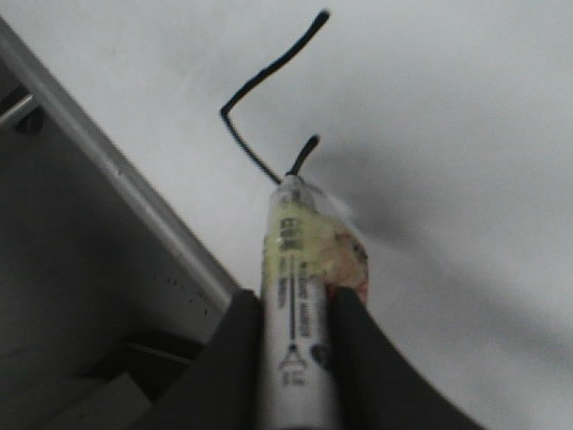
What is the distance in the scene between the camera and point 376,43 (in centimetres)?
15.7

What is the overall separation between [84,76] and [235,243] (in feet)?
0.38

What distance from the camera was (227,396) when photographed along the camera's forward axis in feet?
0.25

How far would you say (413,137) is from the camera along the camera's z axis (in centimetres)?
16.0

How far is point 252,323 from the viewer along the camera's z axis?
9.8cm

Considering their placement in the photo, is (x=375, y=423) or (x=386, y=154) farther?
(x=386, y=154)

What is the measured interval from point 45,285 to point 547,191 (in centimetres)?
122.4

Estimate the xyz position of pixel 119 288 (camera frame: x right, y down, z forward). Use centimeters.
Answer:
(-37.2, 16.3, 116.4)

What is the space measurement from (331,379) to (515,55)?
100mm

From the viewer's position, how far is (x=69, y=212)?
3.981 ft

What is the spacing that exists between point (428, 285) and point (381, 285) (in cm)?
1.8

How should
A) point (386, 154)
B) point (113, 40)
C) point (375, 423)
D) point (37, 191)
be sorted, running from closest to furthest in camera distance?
point (375, 423)
point (386, 154)
point (113, 40)
point (37, 191)

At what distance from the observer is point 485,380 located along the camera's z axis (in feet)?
0.57

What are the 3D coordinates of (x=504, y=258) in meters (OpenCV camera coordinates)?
(0.066, 0.013, 0.155)

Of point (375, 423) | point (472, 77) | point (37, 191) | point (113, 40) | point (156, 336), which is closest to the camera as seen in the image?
point (375, 423)

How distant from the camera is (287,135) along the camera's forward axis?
19.0cm

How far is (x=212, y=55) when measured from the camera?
0.20 metres

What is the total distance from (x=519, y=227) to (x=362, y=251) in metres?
0.05

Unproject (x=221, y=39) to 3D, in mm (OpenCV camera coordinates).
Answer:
(-25, -67, 194)

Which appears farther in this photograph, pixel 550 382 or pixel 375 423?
pixel 550 382

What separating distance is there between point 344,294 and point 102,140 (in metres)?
0.19

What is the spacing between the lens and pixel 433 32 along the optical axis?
0.478 ft

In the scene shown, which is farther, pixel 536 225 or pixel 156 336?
pixel 156 336
